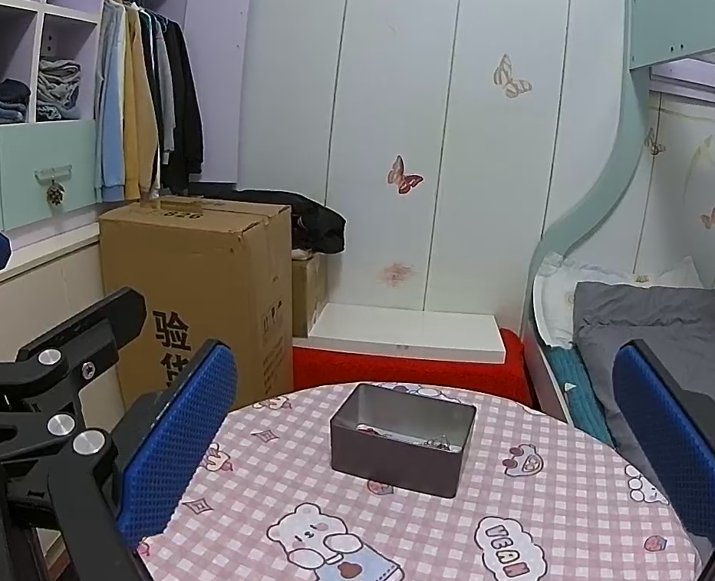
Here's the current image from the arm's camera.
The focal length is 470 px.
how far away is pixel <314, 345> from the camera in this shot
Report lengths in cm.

151 centimeters

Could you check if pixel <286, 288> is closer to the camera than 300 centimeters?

yes

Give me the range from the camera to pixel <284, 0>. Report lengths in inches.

57 inches

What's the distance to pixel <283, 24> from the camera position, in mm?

1478 millimeters

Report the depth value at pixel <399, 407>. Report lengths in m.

0.56 meters

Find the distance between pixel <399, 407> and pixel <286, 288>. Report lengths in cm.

81 centimeters

